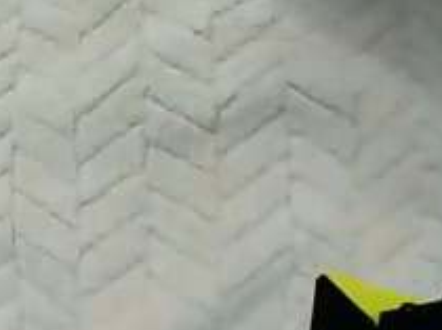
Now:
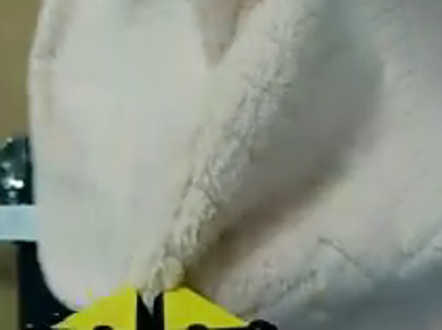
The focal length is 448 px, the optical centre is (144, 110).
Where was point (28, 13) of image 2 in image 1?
out of view
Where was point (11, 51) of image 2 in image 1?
out of view
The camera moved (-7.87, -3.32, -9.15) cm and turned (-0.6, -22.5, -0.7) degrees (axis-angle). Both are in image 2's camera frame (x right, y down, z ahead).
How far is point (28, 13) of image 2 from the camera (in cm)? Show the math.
Match in image 1: out of view, so can't triangulate
Depth ≈ 149.4 cm
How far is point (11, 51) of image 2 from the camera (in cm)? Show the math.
Match in image 1: out of view, so can't triangulate
Depth ≈ 149.8 cm
